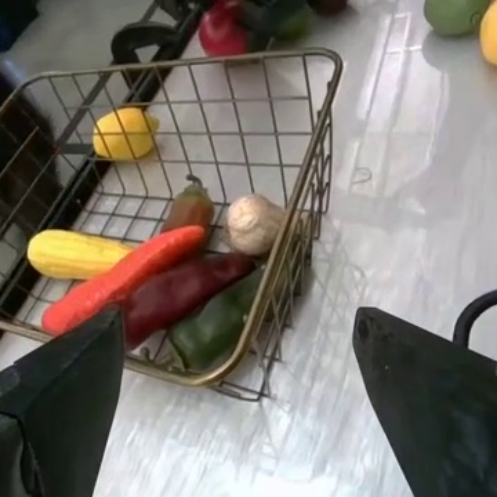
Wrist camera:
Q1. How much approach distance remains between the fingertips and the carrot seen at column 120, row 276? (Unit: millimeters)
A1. ~198 millimeters

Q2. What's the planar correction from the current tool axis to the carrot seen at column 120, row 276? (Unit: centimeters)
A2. left 6.6 centimeters, then down 7.0 centimeters

